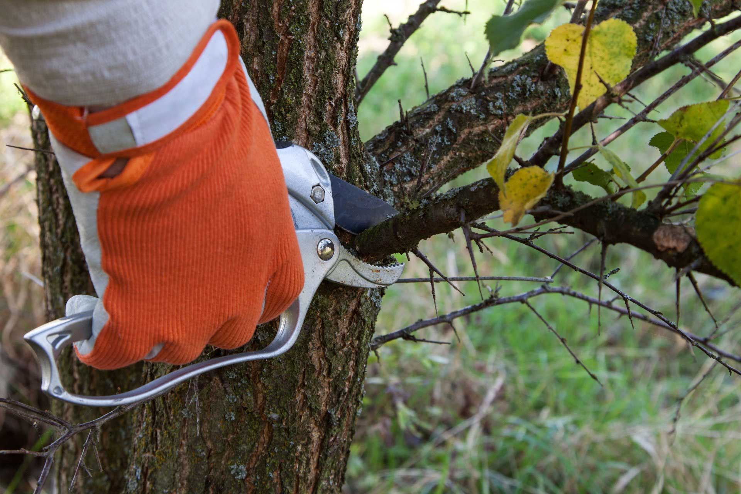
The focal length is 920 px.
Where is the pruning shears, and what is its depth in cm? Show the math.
Pixel: (317, 259)
Endpoints: (50, 395), (385, 203)
Apparent size = sqrt((385 - 50)^2 + (395 - 203)^2) = 386 px
True size ≈ 23.2 cm
Depth = focal length * true size / apparent size = 920 * 23.2 / 386 = 55.3 cm
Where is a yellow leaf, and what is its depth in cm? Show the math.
Pixel: (597, 55)
Endpoints: (548, 59), (635, 49)
Apparent size = sqrt((635 - 548)^2 + (59 - 49)^2) = 88 px
True size ≈ 4.2 cm
Depth = focal length * true size / apparent size = 920 * 4.2 / 88 = 43.9 cm
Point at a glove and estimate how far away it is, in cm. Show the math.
Pixel: (178, 213)
Endpoints: (175, 361), (213, 24)
Apparent size = sqrt((213 - 175)^2 + (361 - 24)^2) = 339 px
True size ≈ 16.5 cm
Depth = focal length * true size / apparent size = 920 * 16.5 / 339 = 44.8 cm
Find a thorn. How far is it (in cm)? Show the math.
Pixel: (601, 283)
Endpoints: (598, 335), (603, 238)
Apparent size = sqrt((603 - 598)^2 + (335 - 238)^2) = 97 px
True size ≈ 4.4 cm
Depth = focal length * true size / apparent size = 920 * 4.4 / 97 = 41.7 cm
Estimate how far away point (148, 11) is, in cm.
39.6
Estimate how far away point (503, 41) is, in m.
0.389
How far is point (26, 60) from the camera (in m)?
0.392
